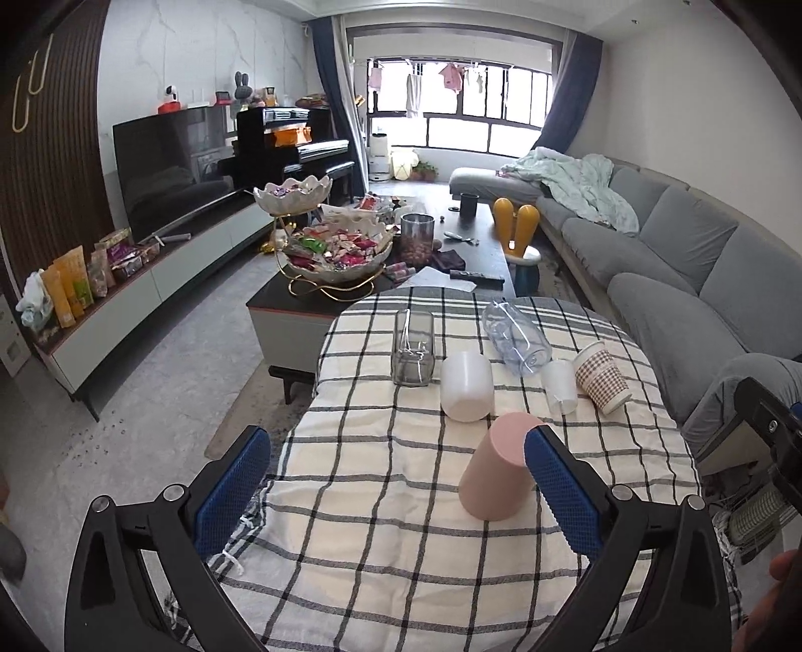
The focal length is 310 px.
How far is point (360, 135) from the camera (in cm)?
293.2
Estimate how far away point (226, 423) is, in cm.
91.2
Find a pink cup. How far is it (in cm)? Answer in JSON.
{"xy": [496, 483], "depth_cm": 23.2}
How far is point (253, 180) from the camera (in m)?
2.053
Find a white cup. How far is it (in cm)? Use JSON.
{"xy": [466, 374], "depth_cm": 35.4}
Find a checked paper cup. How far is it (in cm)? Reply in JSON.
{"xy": [597, 372], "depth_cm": 36.2}
